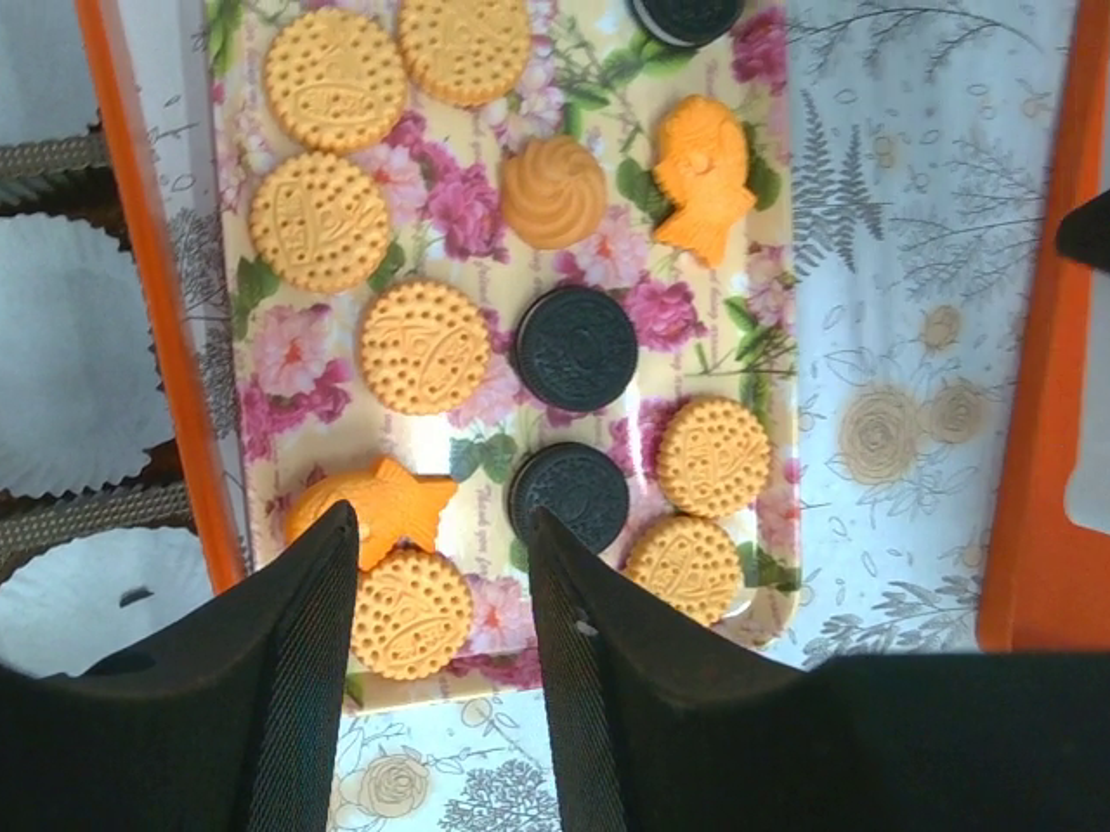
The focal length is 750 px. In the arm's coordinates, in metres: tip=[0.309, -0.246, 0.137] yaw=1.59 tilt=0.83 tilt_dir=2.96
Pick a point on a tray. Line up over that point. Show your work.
Tray: pixel (620, 260)
Spot straight below the gripper: (376, 454)
Error right in the image ~ 0.094 m
Error up in the image ~ 0.073 m
Image right, in the arm's axes = (cos(yaw), sin(yaw)) = (cos(1.59), sin(1.59)) = (-0.019, 1.000)
Image up, in the arm's axes = (-sin(yaw), cos(yaw)) = (-1.000, -0.019)
Move = error right * image right + error up * image up = 0.094 * (-0.019, 1.000) + 0.073 * (-1.000, -0.019) = (-0.075, 0.093) m
Target = tip + move = (0.309, -0.246) + (-0.075, 0.093) = (0.234, -0.153) m
Distance to move = sqrt((-0.075)**2 + 0.093**2) = 0.119 m
Lined up to begin with (within 0.02 m)? 0.119 >= 0.02, so no
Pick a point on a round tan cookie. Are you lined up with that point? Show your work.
Round tan cookie: pixel (413, 611)
Spot straight below the gripper: (376, 454)
Error right in the image ~ 0.013 m
Error up in the image ~ -0.058 m
Image right, in the arm's axes = (cos(yaw), sin(yaw)) = (cos(1.59), sin(1.59)) = (-0.019, 1.000)
Image up, in the arm's axes = (-sin(yaw), cos(yaw)) = (-1.000, -0.019)
Move = error right * image right + error up * image up = 0.013 * (-0.019, 1.000) + (-0.058) * (-1.000, -0.019) = (0.058, 0.014) m
Target = tip + move = (0.309, -0.246) + (0.058, 0.014) = (0.367, -0.232) m
Distance to move = sqrt(0.058**2 + 0.014**2) = 0.060 m
Lined up (within 0.02 m)? 0.060 >= 0.02, so no
